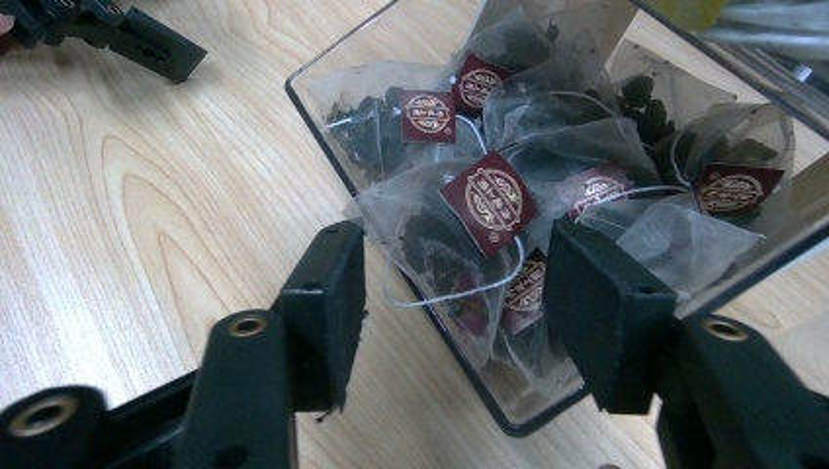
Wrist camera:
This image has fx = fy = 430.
What width must the gripper clear to close on the paper tag at (487, 198)? I need it in cm.
Answer: 2.2 cm
Checking: how far is the paper tag at (487, 198) from my camera right now?
[A] 1.8 cm
[B] 6.5 cm
[C] 3.4 cm
[D] 12.5 cm
Answer: D
How far is the dark red square tag at (481, 75) located from the paper tag at (487, 198)?
[A] 10.5 cm
[B] 5.3 cm
[C] 7.4 cm
[D] 14.8 cm
Answer: B
Find the distance between the dark red square tag at (481, 75) and the camera.
[A] 33.1 cm
[B] 72.7 cm
[C] 6.9 cm
[D] 15.1 cm
Answer: D
